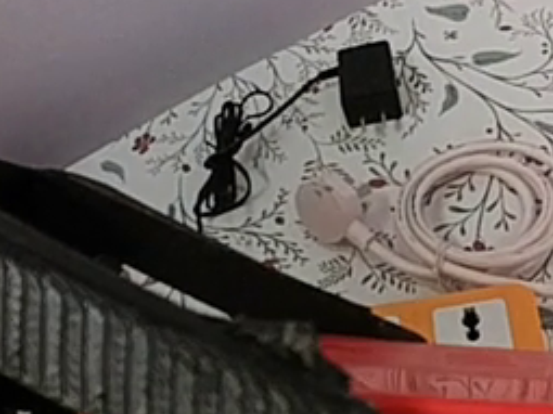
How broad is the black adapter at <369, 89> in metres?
0.036 m
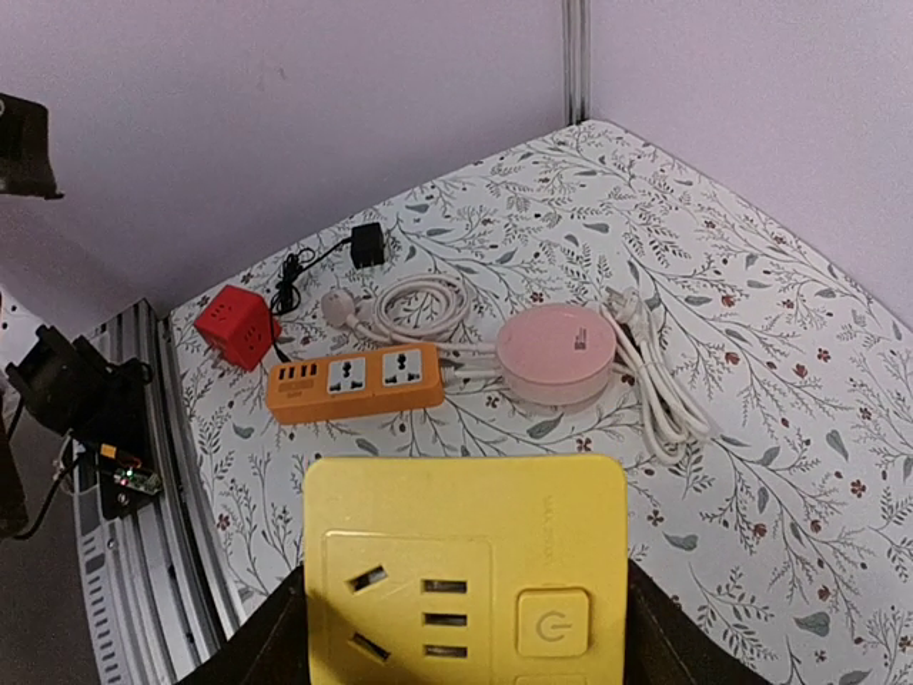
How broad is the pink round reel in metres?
0.096 m
